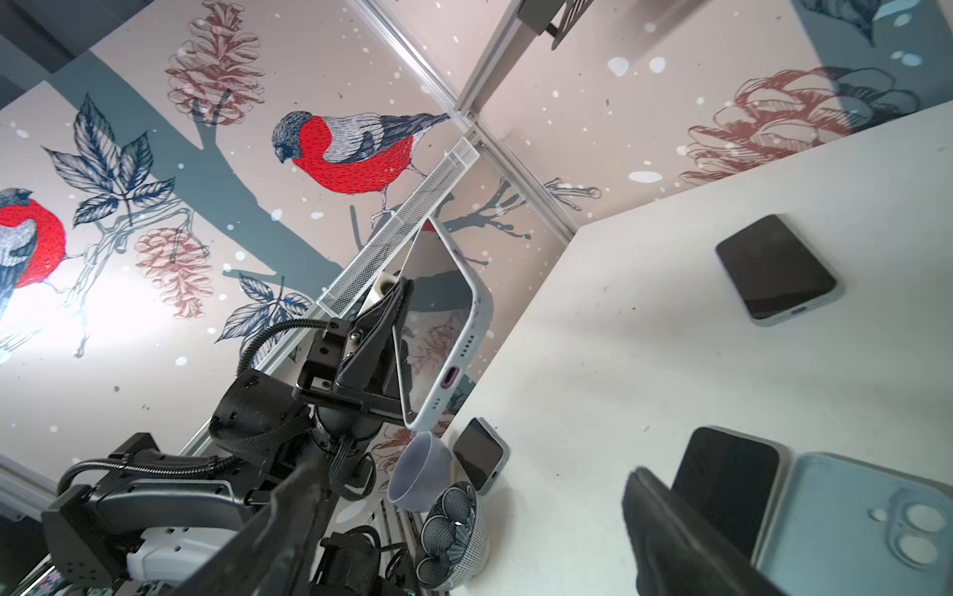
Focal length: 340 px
**The pale blue case at (832, 551) is the target. How far do I shift sideways and vertically to align, in millimeters? Roughly is fine.**
229 mm to the right, 146 mm down

**Please tell me the depth of the pale blue case at (832, 551) as seen from the camera. [millimeters] Roughly is fine.**
213 mm

